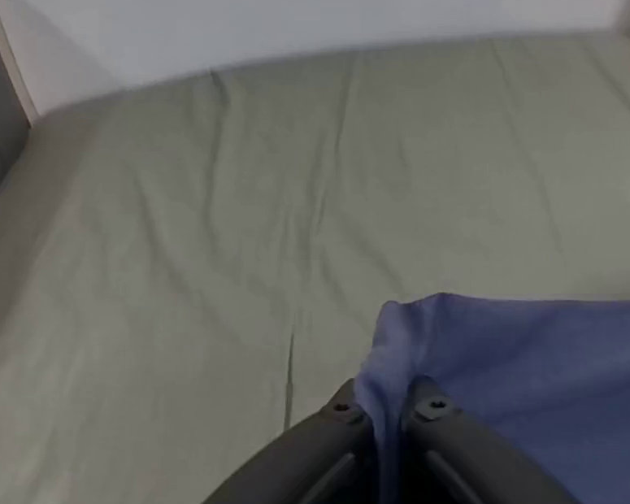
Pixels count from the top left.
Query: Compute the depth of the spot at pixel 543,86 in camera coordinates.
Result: 688 mm.
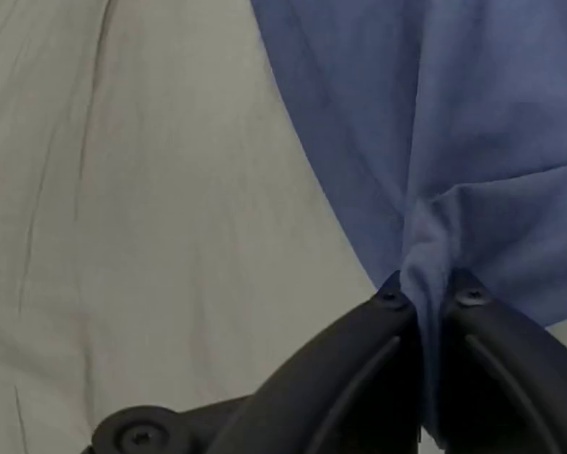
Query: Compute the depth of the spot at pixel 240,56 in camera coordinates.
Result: 185 mm.
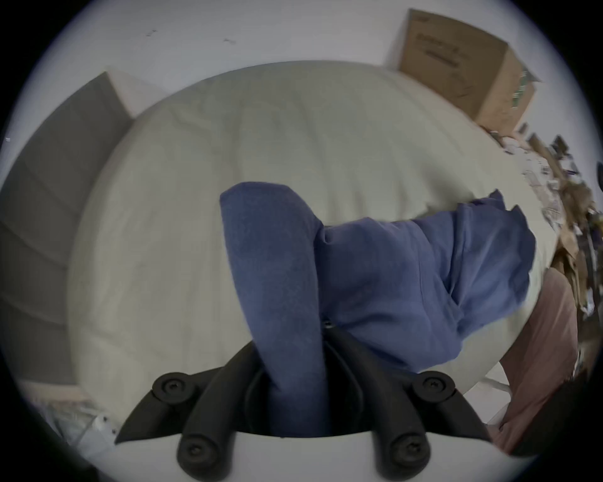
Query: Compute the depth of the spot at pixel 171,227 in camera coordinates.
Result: 212 mm.
